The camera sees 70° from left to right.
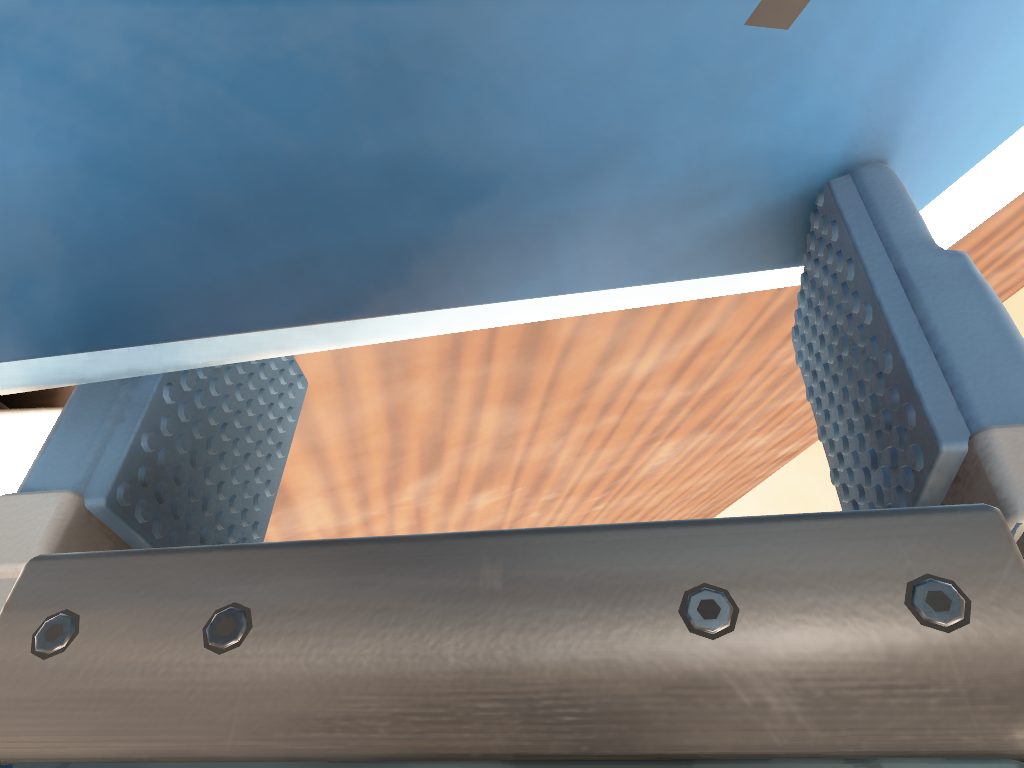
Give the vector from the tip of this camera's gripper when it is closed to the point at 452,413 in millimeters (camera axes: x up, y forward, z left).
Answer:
(-28, 152, 25)

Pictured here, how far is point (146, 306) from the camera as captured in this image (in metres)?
0.075

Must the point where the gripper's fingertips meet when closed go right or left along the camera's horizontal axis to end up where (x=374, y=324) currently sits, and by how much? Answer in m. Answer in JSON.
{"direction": "left", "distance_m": 0.021}

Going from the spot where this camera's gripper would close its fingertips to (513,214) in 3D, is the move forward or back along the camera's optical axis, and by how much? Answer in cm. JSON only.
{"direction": "back", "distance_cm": 4.6}

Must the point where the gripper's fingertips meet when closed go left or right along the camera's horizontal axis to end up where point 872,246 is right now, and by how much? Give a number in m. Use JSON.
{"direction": "right", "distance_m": 0.045}

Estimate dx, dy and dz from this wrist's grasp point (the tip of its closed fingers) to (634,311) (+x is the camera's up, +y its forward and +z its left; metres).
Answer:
(0.009, 0.123, -0.040)

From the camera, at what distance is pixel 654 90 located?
0.074 m

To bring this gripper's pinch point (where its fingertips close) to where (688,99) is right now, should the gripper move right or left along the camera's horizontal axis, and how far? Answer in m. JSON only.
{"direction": "right", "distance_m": 0.017}

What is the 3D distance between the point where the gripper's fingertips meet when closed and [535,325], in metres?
0.108

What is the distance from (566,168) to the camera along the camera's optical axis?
8.0 cm

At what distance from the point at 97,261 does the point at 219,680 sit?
1.54 inches

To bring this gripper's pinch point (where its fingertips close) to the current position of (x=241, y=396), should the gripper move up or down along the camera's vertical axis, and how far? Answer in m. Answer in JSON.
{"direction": "down", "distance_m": 0.019}

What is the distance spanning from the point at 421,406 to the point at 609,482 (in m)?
0.246

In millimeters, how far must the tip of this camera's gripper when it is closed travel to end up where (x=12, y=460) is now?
140

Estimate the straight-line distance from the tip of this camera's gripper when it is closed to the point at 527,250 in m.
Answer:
0.038

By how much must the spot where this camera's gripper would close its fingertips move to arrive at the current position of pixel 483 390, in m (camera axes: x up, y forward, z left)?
(-0.019, 0.142, 0.013)

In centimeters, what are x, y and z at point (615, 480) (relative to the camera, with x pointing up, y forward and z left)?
(-6.4, 48.5, -6.9)

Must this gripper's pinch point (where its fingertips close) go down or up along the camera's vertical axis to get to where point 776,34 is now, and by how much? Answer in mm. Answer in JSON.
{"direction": "up", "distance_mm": 18}

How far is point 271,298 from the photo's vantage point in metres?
0.082

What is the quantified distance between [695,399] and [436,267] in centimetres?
30.7
